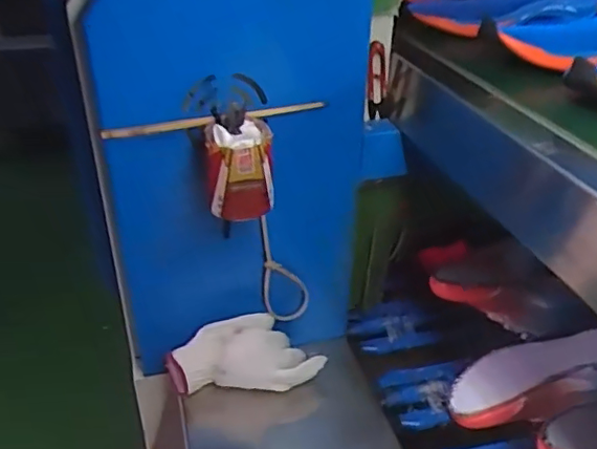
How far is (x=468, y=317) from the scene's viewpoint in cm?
90.9

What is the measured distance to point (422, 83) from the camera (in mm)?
674

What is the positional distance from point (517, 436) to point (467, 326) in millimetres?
198

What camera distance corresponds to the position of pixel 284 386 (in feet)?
2.424

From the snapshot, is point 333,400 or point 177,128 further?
point 333,400

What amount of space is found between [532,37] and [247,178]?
14.80 inches

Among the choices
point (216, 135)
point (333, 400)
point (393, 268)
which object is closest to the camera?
point (216, 135)

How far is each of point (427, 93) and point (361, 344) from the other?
14.99 inches

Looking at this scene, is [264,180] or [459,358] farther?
[459,358]

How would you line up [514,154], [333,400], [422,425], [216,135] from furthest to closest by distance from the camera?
[333,400] > [422,425] > [514,154] > [216,135]

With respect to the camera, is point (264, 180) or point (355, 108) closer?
point (264, 180)

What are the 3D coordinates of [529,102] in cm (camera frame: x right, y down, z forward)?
(23.6, -12.5, 61.0)

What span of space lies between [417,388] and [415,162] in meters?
0.297

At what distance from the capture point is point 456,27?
2.330ft

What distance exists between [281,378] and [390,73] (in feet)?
1.251

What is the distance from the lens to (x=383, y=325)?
0.900m

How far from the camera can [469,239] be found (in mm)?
1027

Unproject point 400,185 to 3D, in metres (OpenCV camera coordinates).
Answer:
(0.131, -0.050, 0.765)

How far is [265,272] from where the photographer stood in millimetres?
737

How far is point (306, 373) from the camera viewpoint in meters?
0.737

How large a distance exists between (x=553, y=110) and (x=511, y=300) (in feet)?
1.063

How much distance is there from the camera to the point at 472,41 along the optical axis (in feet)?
2.347

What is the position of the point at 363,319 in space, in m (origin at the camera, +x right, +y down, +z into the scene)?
(0.100, 0.144, 0.907)
